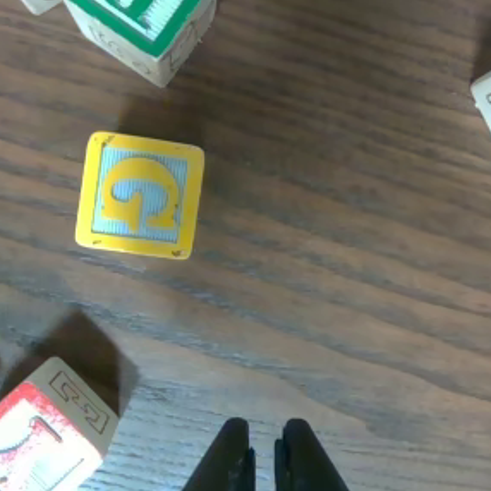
Suppose the picture is rotated 270 degrees clockwise. Is the yellow cube near (143, 170) then in the top or bottom half?
bottom
Could the gripper sweep through the whole left half of the photo and hit the yellow cube near (143, 170)?
yes
